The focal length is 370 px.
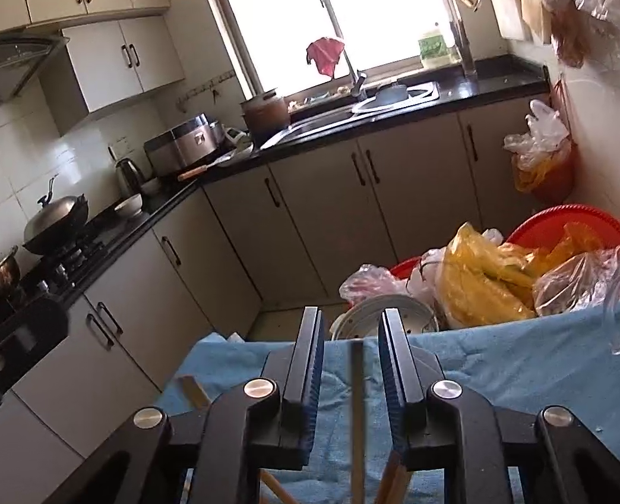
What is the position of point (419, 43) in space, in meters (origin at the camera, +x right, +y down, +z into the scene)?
(0.499, -0.978, 1.454)

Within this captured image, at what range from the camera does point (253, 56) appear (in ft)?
5.87

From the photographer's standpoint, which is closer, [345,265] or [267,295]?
[345,265]

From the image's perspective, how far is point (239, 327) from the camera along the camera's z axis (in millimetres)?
1654

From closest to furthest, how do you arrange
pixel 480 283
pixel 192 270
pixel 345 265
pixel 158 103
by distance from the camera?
pixel 480 283
pixel 192 270
pixel 345 265
pixel 158 103

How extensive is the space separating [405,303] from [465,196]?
2.179 feet

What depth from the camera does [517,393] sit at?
29.6 centimetres

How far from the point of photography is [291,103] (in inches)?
73.17

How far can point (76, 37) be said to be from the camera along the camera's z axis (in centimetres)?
115.7

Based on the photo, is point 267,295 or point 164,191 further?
point 267,295

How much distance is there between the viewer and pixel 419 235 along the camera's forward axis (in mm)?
1383

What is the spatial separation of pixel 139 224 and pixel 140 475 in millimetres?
1344

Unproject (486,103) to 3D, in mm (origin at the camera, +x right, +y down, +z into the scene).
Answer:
(570, -483, 1020)

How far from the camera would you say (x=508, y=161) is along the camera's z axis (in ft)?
3.61

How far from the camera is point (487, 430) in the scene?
6.2 cm

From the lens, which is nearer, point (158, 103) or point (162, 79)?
point (162, 79)

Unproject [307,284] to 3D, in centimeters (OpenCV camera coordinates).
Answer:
(-1.1, 15.4, 169.9)

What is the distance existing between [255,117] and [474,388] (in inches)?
62.85

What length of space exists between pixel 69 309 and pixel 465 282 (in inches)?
41.55

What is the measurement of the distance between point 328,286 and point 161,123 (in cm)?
143.9

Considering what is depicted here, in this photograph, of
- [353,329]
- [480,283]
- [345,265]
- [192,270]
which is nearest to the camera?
[480,283]

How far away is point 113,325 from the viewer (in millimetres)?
1052

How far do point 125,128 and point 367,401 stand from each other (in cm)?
198.1
